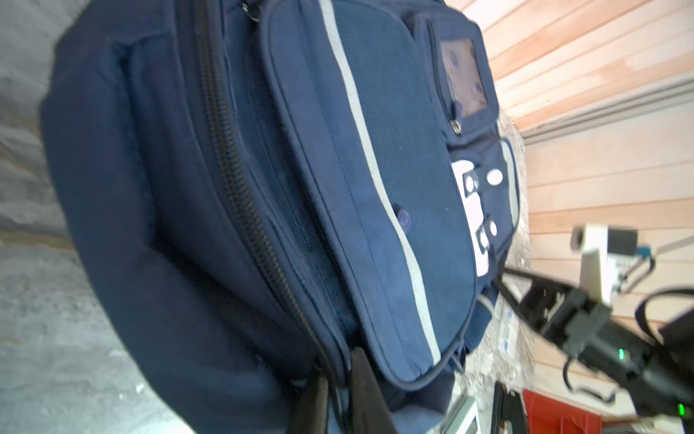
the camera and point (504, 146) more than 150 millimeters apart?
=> Yep.
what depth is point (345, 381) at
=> Approximately 84 millimeters.
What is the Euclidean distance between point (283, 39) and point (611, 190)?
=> Approximately 846 millimeters.
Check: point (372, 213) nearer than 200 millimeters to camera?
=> Yep.
